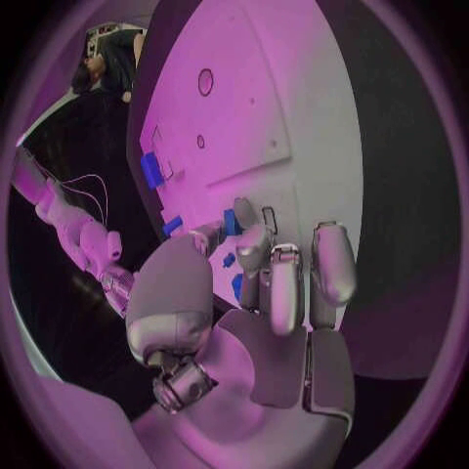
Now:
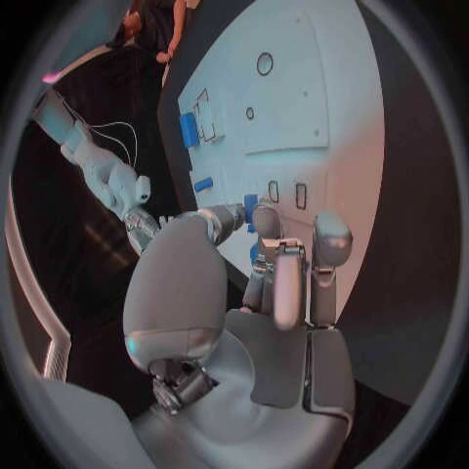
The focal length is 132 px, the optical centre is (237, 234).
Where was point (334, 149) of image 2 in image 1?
[298, 156]
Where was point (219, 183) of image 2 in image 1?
[188, 219]
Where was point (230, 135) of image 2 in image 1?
[188, 168]
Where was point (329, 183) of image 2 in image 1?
[300, 197]
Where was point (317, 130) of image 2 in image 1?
[273, 140]
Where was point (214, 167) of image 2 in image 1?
[181, 205]
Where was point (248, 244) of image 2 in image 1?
[229, 277]
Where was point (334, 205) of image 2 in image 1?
[310, 221]
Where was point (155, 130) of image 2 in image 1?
[126, 173]
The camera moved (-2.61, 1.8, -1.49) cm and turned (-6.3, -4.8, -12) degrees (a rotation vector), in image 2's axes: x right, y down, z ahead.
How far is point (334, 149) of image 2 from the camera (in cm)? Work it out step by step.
Same point in image 1: (298, 156)
Lens distortion: too large to triangulate
Estimated depth ≈ 9.2 cm
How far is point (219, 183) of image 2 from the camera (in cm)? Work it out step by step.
Same point in image 1: (188, 219)
Lens distortion: too large to triangulate
Estimated depth ≈ 25.8 cm
